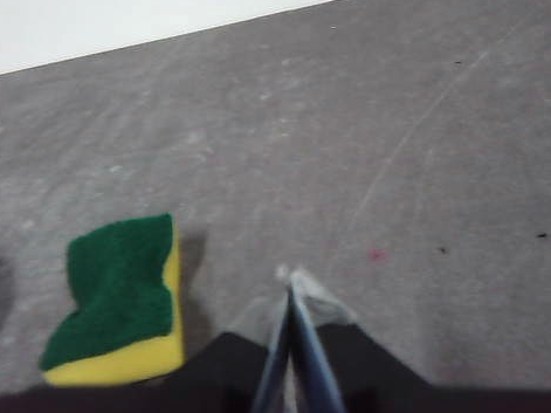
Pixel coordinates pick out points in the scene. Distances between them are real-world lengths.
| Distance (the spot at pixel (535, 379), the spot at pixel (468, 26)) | 16.2 inches. |
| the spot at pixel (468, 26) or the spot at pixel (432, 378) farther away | The spot at pixel (468, 26). |
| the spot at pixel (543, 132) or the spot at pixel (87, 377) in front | The spot at pixel (87, 377). |
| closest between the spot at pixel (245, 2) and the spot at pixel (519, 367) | The spot at pixel (519, 367). |
